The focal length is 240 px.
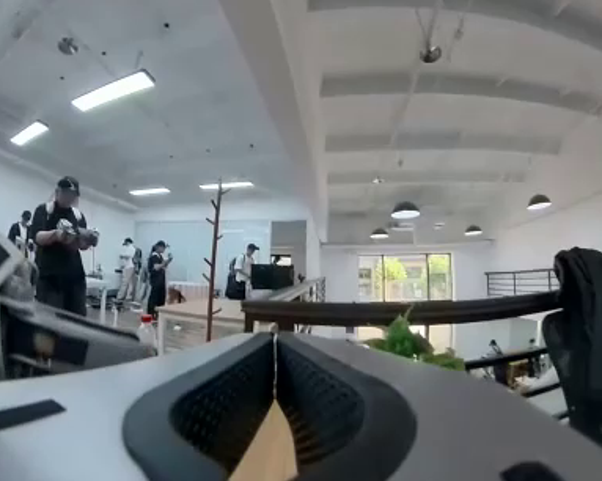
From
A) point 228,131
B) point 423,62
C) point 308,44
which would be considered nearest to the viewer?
point 423,62

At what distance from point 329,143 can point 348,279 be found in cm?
390.3

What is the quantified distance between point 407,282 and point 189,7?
762.3 cm

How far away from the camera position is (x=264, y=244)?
20.679ft

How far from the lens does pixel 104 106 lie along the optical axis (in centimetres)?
303.3

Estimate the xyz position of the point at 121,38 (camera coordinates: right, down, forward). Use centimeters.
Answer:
(-218.4, -251.8, 185.0)

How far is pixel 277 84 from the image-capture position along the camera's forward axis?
1181 millimetres

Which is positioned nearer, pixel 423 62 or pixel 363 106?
pixel 423 62

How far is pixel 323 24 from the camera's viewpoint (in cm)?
215.4

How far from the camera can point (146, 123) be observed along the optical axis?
3742mm

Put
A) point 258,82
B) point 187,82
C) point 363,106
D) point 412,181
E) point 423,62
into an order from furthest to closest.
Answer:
point 412,181, point 363,106, point 187,82, point 423,62, point 258,82

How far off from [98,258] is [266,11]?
7390mm

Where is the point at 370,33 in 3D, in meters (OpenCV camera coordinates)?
(0.915, -2.463, 2.258)

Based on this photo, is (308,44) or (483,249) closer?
(308,44)

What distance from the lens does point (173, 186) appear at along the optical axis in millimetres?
6450

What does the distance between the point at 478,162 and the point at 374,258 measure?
148.46 inches

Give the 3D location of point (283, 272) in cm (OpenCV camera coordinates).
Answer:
(-33.0, 63.1, 461.0)

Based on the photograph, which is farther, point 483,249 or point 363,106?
point 483,249

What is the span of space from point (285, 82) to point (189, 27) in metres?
2.138

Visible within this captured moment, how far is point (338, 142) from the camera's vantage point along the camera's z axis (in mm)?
4687

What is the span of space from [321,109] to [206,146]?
2.749 meters

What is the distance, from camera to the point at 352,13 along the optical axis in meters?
1.855

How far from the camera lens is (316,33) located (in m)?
2.295
